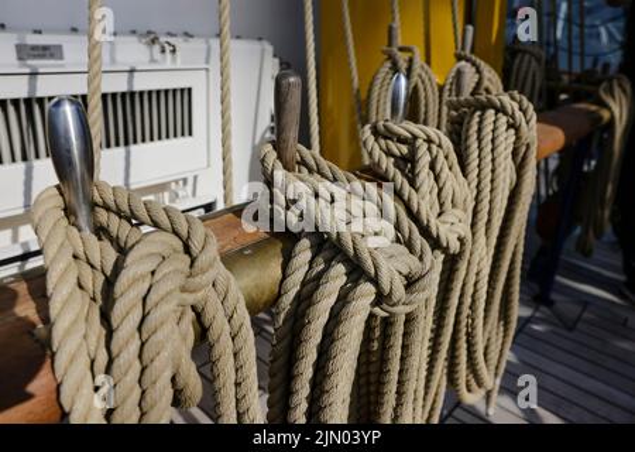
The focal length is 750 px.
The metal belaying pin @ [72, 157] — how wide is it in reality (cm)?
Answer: 5.1 centimetres
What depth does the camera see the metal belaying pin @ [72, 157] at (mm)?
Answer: 949 millimetres
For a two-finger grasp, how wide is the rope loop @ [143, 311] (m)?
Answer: 0.249 metres
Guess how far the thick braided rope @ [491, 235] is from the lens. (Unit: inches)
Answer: 58.6 inches
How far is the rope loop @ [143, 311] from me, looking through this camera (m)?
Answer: 0.923 metres
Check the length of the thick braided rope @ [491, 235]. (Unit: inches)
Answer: 24.5 inches
